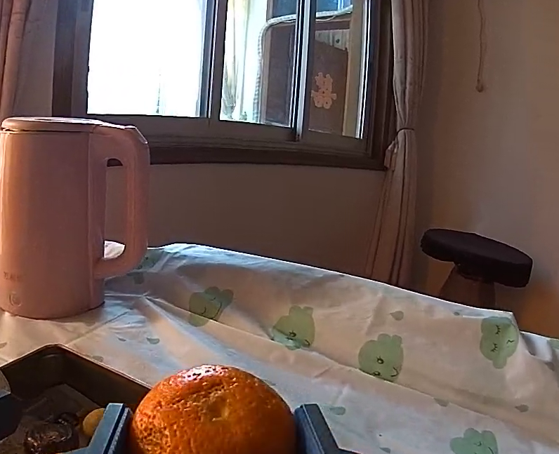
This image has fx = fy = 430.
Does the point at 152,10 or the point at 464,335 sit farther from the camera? point at 152,10
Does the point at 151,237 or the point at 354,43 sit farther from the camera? point at 354,43
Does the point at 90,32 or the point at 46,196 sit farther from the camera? point at 90,32
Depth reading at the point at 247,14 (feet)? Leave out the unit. 5.4
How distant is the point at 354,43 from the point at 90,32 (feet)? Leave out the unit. 5.1
